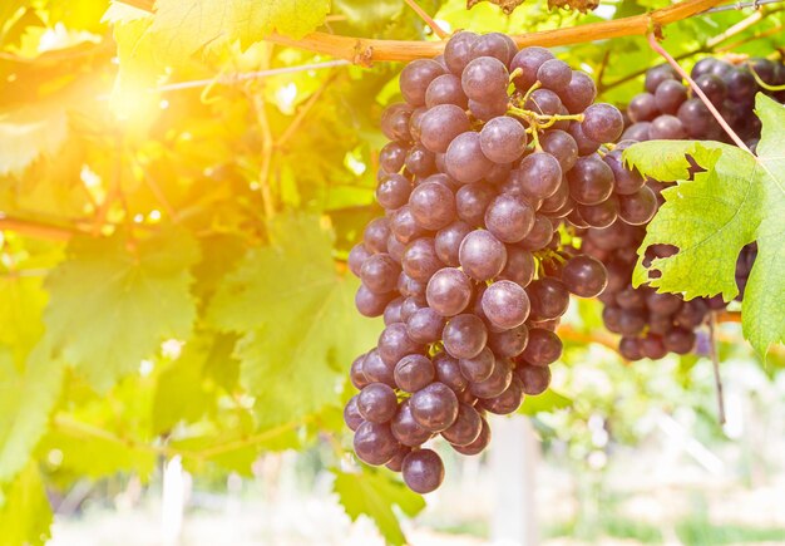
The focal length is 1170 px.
**Question:** What is the distance between the camera and the single grape at 467,158? Use cm. A rough figure will do.
**Answer:** The depth is 45 centimetres.

**Question:** Estimate the camera's range to the grape stem at 697,92. Use cm. A rough figure will do.
**Answer:** 49 centimetres from the camera.

**Question:** How far into the scene is the bunch of grapes at 477,246, counting from the camera? Use cm. A rough figure will do.
**Answer:** The bunch of grapes at 477,246 sits about 44 centimetres away.

**Question:** the camera and the green grape leaf at 291,320 more than 42 centimetres apart?
**Answer:** yes

**Question:** Along the viewing direction, how far away is point 289,342? Use cm. A rough figure will do.
**Answer:** 69 centimetres from the camera.

**Question:** How far is point 513,168 from me, looking through this camera? Use cm. A rough figure will do.
**Answer:** It's 46 centimetres away.

**Question:** Less than 110 centimetres between the lens and point 294,20?
**Answer:** yes

**Question:** camera to point 404,118 distance pls
Use cm. A rough figure will do.
**Answer:** Approximately 49 centimetres.

